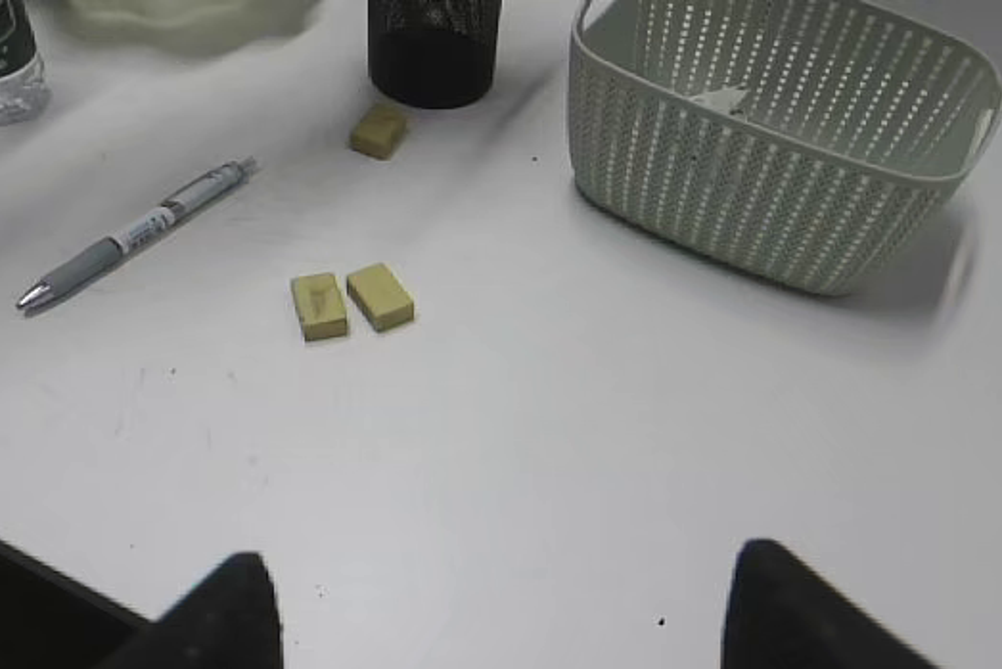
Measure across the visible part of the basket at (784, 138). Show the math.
True span ≈ 19.1 cm
Edges: (571, 48), (951, 191)
Span in the image = √((951 − 571)² + (191 − 48)²) = 406 px
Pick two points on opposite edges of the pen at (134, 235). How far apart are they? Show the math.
True span ≈ 14.8 cm
Edges: (20, 309), (254, 159)
Span in the image = √((254 − 20)² + (309 − 159)²) = 278 px
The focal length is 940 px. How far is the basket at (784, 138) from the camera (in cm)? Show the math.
Depth = focal length × true span / span in the image = 940 × 19.1 / 406 = 44.2 cm
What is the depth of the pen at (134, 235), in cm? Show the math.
Depth = focal length × true span / span in the image = 940 × 14.8 / 278 = 50.0 cm
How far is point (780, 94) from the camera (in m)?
0.570
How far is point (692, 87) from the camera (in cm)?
58.6
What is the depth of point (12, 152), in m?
0.504
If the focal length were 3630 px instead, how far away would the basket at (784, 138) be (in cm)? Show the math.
Depth = focal length × true span / span in the image = 3630 × 19.1 / 406 = 170.8 cm
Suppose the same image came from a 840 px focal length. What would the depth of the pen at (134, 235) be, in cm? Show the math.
Depth = focal length × true span / span in the image = 840 × 14.8 / 278 = 44.7 cm
